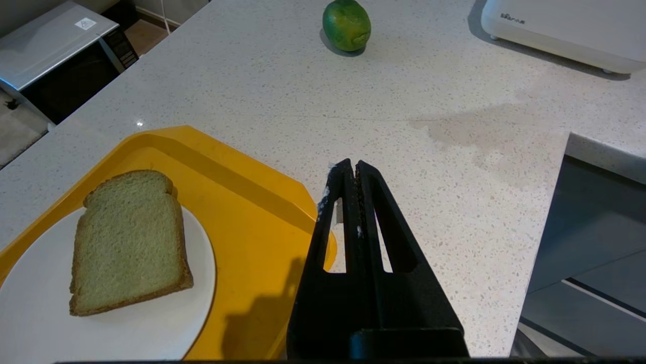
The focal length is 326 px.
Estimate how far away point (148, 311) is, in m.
0.31
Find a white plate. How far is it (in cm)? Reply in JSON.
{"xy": [30, 314], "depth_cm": 30.6}
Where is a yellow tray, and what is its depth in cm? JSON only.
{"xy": [242, 202], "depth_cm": 37.7}
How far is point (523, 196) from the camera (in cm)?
37.8
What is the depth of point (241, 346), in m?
0.30
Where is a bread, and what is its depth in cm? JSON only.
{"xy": [128, 240], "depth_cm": 32.8}
